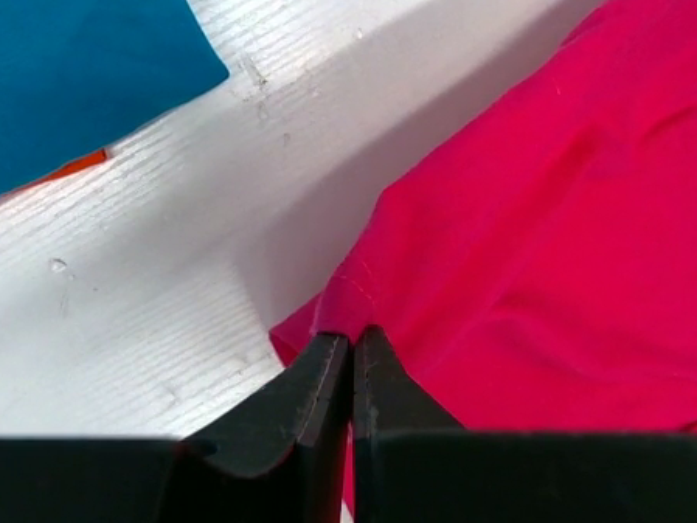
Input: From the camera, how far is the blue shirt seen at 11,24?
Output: 16 cm, roughly.
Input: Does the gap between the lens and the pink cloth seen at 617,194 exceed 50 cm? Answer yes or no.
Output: no
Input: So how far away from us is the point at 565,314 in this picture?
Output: Maybe 27 cm.
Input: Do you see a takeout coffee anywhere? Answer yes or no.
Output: no
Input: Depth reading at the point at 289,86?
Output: Somewhere near 22 cm.
